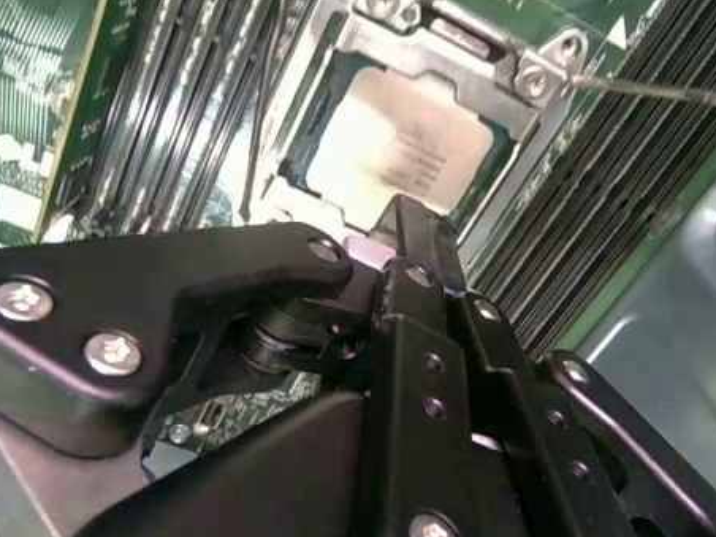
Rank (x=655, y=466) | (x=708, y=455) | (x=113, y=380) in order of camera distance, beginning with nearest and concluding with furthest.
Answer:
(x=113, y=380), (x=655, y=466), (x=708, y=455)

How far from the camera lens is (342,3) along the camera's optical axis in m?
0.163

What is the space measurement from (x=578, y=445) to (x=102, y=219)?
0.493 ft

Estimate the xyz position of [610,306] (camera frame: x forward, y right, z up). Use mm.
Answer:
(211, 86, -13)

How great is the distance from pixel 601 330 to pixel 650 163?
2.34 inches

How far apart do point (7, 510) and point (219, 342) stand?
4.5 centimetres

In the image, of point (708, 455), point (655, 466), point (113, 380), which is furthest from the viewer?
point (708, 455)

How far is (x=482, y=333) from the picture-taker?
0.381 feet

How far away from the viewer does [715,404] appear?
0.529 feet

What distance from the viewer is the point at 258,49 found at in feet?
0.556

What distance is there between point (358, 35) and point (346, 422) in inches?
4.54

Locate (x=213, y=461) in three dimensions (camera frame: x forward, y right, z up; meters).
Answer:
(0.069, -0.016, -0.021)

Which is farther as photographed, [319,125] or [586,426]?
[319,125]

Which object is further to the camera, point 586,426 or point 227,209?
point 227,209

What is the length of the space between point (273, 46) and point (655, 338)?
0.467ft

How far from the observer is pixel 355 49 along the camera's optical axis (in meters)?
0.166

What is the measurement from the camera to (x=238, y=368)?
0.107 metres

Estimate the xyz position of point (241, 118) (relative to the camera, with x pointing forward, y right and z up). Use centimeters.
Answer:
(17.9, -3.3, 4.3)

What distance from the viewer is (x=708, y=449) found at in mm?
157

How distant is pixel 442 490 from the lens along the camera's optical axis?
6.9cm

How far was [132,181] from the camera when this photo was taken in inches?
7.35

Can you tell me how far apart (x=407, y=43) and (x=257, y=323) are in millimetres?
95

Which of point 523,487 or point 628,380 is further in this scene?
point 628,380
